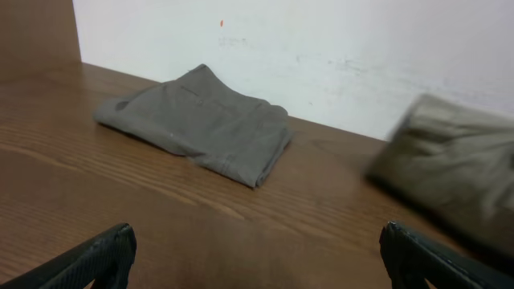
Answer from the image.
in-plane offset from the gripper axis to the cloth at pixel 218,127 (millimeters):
left: 68 and down: 96
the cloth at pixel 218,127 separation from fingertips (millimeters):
362
